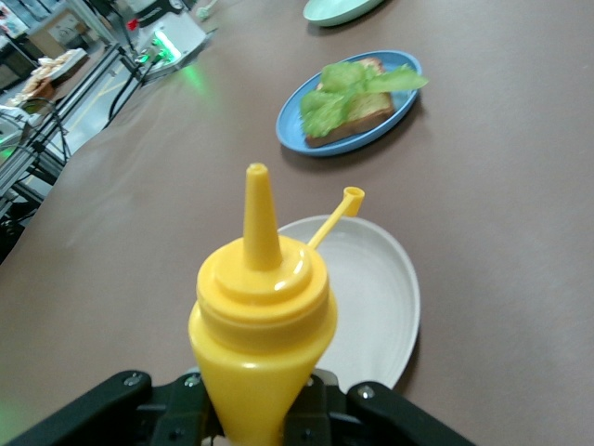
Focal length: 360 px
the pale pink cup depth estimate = Not in frame.
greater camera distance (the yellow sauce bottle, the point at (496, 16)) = The point at (496, 16).
